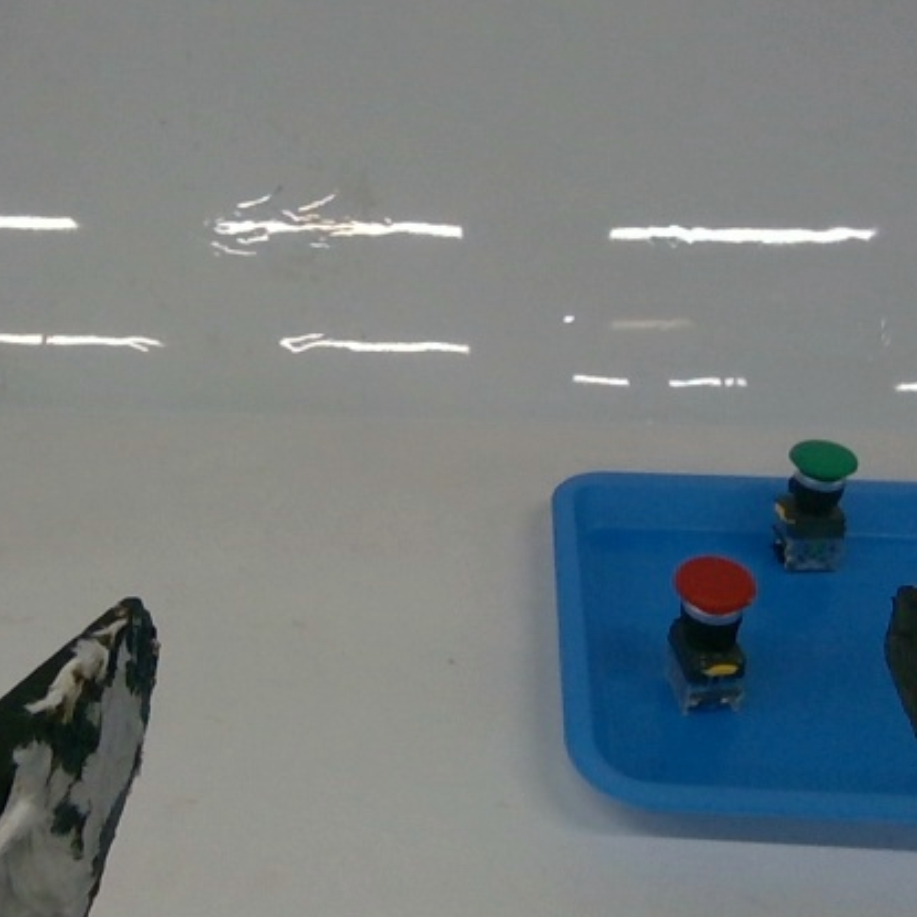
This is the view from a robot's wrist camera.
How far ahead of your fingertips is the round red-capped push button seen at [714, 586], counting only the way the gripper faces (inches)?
9.8in
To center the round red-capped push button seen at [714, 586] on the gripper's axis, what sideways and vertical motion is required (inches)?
4.7in right and 8.3in down
